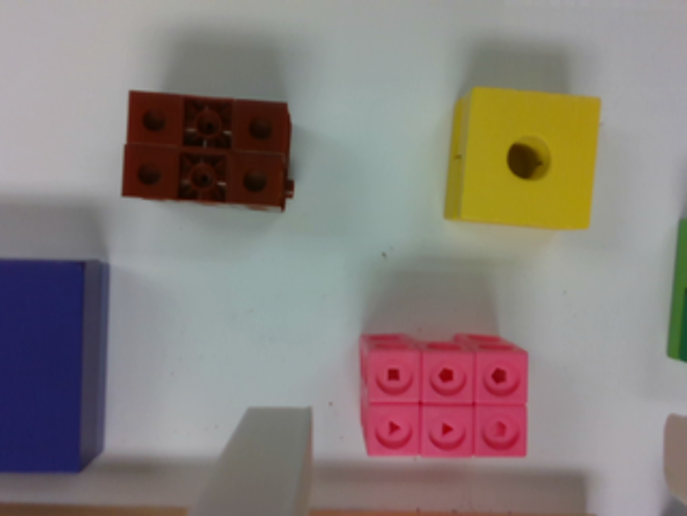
Depth of the pink block at pixel (445, 394) from the viewer, in cm? No need to be exact. Just the number.
24
How far off is pixel (537, 405) from whoever took this picture, in cm? No need to be exact. Just the number.
28
Tell me the distance between the pink block at pixel (445, 394) and pixel (542, 478). I need it in cm. No need to be exact. Just the number.
8
At what distance from the camera does pixel (333, 486) appear, in cm? No need to be exact. Just the number.
28
Along the viewing direction, how far away is pixel (144, 330), in cm? No need to be exact. Just the number.
28
